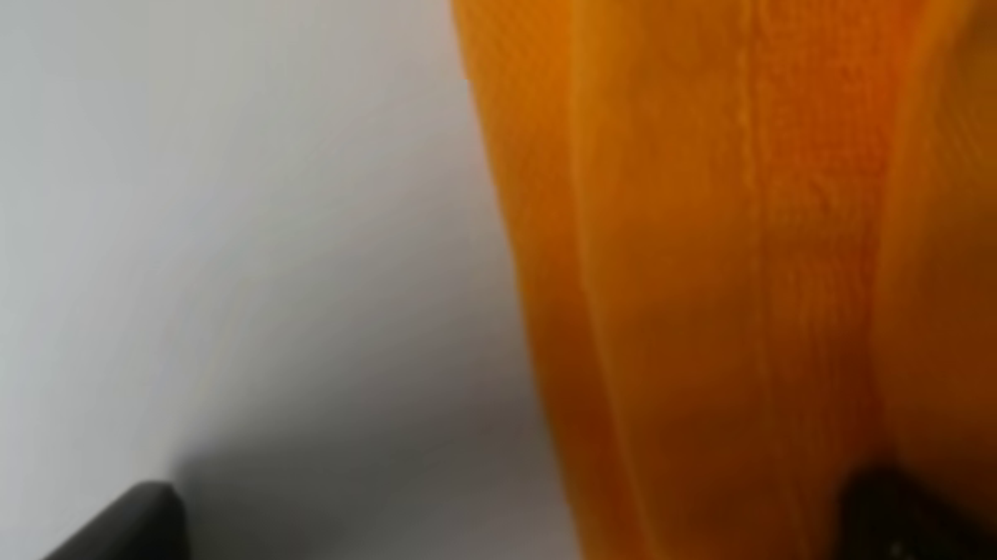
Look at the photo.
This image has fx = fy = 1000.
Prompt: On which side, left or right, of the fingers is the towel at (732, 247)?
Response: Going by the photo, right.

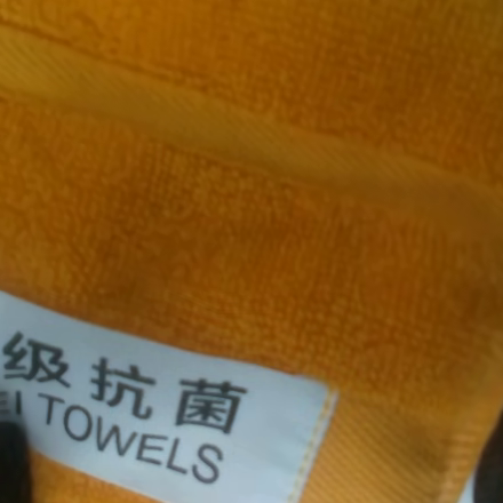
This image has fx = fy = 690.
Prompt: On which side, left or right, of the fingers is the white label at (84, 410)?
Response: Going by the photo, left.

